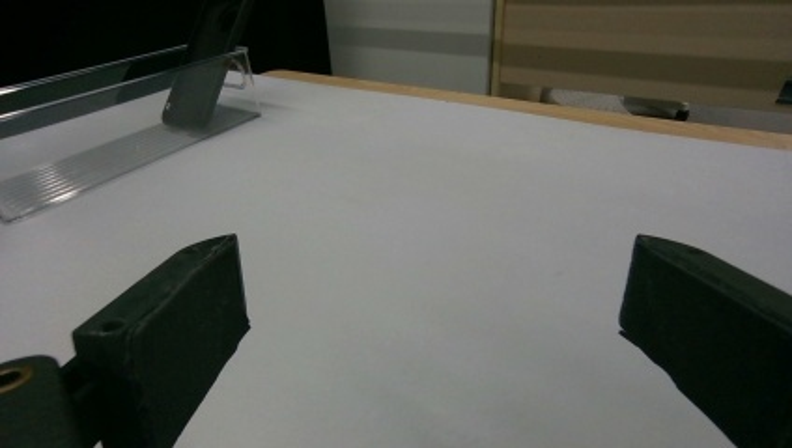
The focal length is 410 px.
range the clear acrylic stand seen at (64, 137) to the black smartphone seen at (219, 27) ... 198mm.
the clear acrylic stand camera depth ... 323mm.
